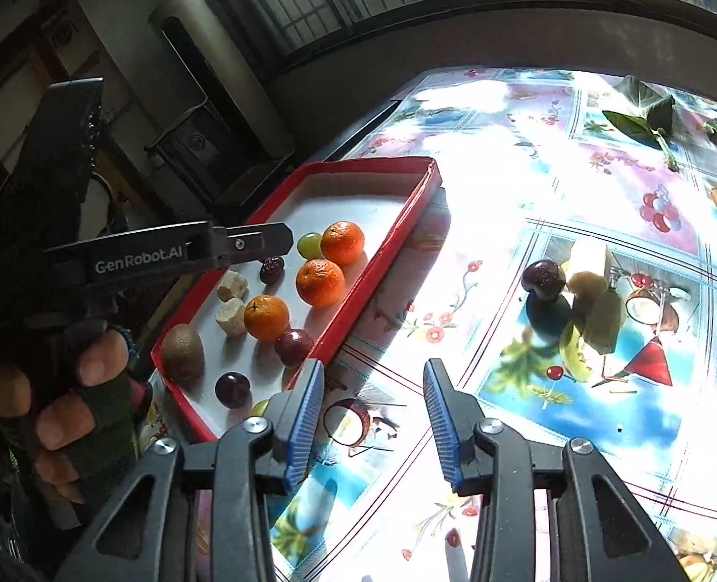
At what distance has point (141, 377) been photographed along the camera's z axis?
12.19 inches

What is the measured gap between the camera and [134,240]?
0.074 meters

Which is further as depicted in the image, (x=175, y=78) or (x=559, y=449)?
(x=175, y=78)

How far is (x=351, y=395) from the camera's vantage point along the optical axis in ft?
0.616

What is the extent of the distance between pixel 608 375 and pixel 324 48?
1.878m

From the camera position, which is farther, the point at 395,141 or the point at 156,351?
the point at 395,141

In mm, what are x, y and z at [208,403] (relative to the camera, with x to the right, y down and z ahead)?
(-129, 96, 233)

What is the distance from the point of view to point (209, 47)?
1204 mm

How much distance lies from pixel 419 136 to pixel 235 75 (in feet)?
5.523

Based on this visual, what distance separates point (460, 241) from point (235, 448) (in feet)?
0.680

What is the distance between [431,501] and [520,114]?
40.8 centimetres

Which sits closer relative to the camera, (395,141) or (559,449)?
(559,449)

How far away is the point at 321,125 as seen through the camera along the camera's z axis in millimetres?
1719

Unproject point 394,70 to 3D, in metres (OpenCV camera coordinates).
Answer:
(0.161, -1.040, 1.194)

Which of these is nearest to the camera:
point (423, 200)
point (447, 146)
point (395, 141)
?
point (423, 200)

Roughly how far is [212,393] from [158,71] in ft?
6.311

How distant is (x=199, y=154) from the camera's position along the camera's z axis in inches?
54.90

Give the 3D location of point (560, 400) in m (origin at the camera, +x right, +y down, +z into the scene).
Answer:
(0.104, 0.057, 0.130)

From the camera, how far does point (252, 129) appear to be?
5.166ft

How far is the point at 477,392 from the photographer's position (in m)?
0.155

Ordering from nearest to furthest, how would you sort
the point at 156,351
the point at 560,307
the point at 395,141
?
the point at 560,307, the point at 156,351, the point at 395,141

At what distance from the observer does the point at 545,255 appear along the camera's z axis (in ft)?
0.599

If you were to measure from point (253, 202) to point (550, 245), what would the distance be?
4.381 feet
